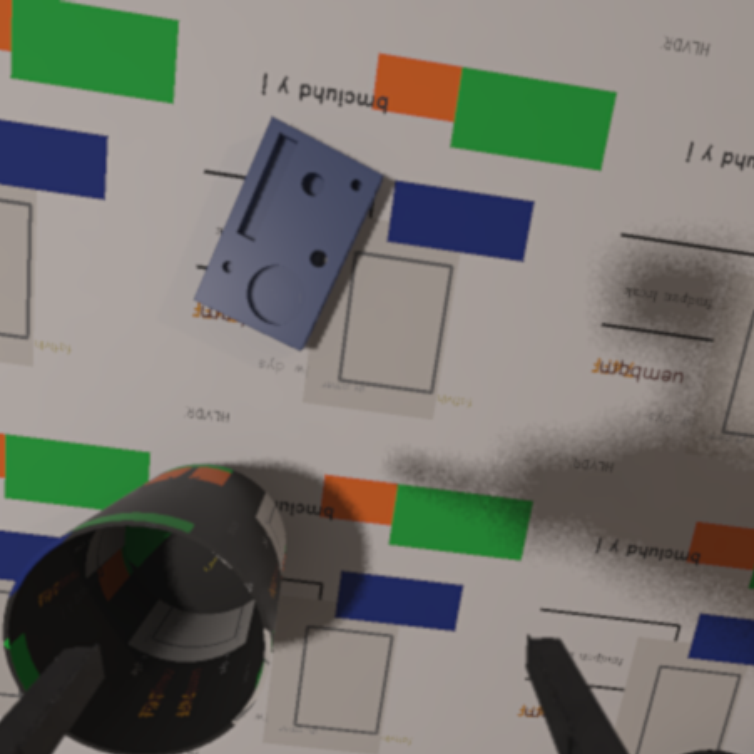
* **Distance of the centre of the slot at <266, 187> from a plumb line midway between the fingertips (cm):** 13.6 cm
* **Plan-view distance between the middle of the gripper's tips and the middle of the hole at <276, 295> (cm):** 8.6 cm
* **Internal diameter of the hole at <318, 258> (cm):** 0.9 cm
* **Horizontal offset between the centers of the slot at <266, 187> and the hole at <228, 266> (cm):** 4.3 cm
